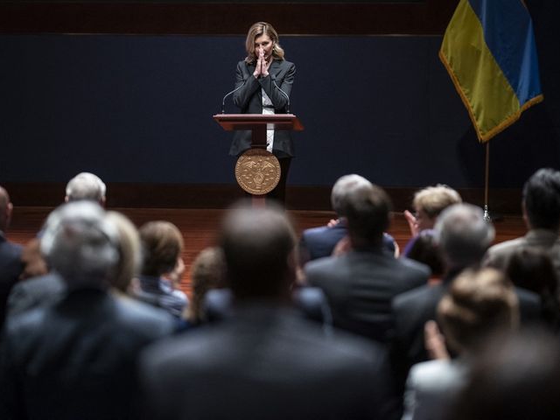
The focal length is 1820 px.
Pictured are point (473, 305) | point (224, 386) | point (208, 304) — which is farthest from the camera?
point (208, 304)

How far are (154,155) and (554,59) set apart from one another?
438 centimetres

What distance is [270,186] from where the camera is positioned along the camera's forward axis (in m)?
11.0

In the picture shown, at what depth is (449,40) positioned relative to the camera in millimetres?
17148

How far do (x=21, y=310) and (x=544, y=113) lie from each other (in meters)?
14.2

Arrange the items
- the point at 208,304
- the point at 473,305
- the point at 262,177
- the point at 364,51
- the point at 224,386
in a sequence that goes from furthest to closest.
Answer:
the point at 364,51 → the point at 262,177 → the point at 208,304 → the point at 473,305 → the point at 224,386

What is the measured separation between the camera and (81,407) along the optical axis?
4186mm

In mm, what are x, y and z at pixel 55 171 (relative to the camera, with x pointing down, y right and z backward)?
(-420, -2421, -19677)

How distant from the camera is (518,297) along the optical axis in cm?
482

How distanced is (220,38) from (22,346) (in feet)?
50.2

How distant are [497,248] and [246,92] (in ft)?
18.5

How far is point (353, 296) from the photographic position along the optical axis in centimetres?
533

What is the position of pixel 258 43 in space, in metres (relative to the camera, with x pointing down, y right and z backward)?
(-1.07, -0.14, -11.76)

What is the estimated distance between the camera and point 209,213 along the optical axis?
1854cm

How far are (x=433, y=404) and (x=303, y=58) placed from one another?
50.7 feet

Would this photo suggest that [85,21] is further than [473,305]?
Yes

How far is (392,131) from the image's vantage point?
19224mm

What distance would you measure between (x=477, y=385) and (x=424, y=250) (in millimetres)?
4627

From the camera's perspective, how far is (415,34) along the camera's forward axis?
18.9 metres

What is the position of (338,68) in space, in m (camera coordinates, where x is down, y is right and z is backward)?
(-1.49, 0.61, -19.21)

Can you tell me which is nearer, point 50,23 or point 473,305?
point 473,305

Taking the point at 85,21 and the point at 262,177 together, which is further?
the point at 85,21

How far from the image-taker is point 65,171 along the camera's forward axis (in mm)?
19678
